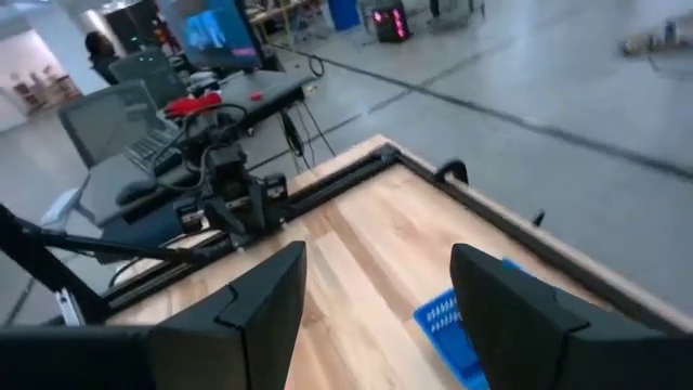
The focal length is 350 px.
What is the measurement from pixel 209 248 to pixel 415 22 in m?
5.389

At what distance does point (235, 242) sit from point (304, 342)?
0.315 metres

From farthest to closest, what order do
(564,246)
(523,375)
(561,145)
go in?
(561,145), (564,246), (523,375)

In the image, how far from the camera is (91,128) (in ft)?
5.589

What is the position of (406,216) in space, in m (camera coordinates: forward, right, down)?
(0.708, 0.119, 0.038)

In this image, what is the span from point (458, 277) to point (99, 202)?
4.119 feet

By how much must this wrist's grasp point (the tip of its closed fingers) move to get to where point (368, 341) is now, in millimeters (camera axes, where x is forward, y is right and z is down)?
(404, 21, 192)

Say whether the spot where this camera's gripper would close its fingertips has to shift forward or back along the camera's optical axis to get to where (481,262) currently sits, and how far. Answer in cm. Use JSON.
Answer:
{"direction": "back", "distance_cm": 2.1}

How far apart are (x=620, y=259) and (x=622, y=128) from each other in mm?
1092

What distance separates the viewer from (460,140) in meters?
2.579

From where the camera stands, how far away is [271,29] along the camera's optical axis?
5.714m

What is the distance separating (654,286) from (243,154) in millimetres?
1605

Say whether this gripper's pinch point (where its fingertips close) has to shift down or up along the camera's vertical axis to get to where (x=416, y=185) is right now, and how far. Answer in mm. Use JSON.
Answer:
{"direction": "up", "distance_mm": 43}

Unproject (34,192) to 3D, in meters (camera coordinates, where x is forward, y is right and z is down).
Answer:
(3.492, -3.114, -0.046)

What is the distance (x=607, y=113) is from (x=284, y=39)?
4881mm

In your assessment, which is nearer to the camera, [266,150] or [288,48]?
[266,150]

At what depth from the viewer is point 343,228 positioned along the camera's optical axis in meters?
0.740

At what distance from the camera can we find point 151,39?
444.8cm

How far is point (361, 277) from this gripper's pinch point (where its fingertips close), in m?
0.521

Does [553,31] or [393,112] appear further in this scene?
[553,31]

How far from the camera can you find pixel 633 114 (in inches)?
87.50

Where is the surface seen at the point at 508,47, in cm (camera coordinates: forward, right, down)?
(373.3, 171.0, -158.9)

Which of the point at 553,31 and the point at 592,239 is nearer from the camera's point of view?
the point at 592,239

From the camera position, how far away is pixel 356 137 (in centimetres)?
312.5

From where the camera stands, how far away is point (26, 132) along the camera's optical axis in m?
4.816

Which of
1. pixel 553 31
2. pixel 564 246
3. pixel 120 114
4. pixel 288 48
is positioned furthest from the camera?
pixel 288 48

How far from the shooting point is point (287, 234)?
0.782 m
